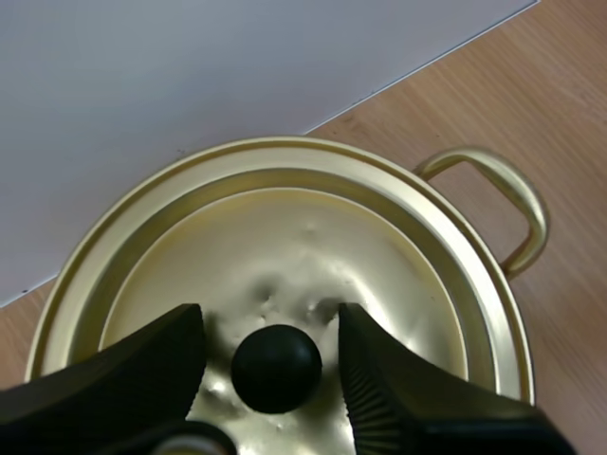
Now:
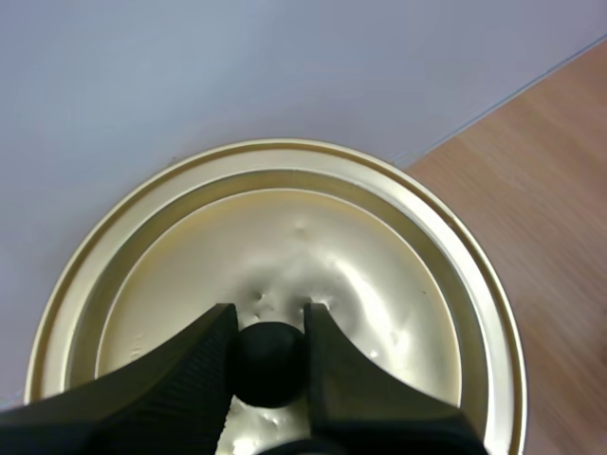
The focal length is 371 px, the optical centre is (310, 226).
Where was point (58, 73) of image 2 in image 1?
out of view
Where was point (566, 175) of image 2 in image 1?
out of view
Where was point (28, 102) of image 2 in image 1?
out of view
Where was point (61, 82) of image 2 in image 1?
out of view
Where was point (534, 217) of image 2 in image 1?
[595, 143]
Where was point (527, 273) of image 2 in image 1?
[583, 215]
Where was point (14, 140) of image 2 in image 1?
out of view
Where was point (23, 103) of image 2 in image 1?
out of view
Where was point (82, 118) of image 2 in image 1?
out of view
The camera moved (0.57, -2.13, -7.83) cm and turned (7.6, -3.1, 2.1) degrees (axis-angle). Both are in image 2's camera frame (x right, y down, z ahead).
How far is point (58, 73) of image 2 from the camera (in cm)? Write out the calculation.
Same point in image 1: out of view, so can't triangulate
Depth ≈ 40.2 cm
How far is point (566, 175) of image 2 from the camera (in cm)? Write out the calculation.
Same point in image 1: out of view, so can't triangulate
Depth ≈ 32.1 cm
